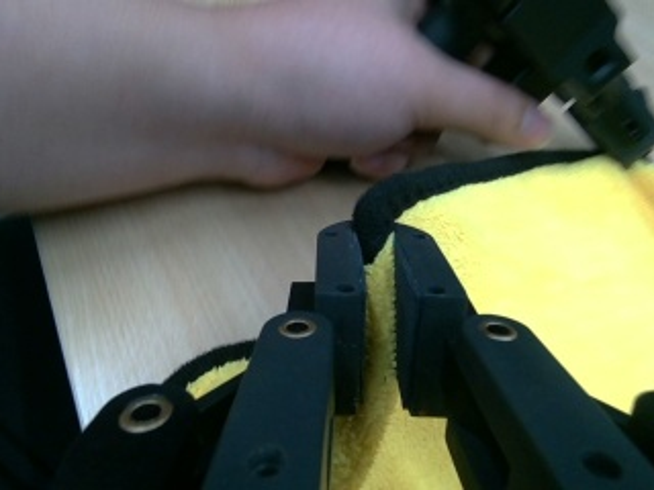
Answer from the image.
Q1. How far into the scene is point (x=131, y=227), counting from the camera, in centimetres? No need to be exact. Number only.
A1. 18

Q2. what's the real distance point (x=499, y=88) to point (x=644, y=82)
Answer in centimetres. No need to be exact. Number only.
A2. 21

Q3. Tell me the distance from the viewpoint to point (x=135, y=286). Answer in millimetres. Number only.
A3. 168

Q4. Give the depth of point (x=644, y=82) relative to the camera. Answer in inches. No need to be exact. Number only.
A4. 12

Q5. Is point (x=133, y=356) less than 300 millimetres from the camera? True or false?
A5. true

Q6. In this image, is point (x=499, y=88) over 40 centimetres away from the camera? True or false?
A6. false

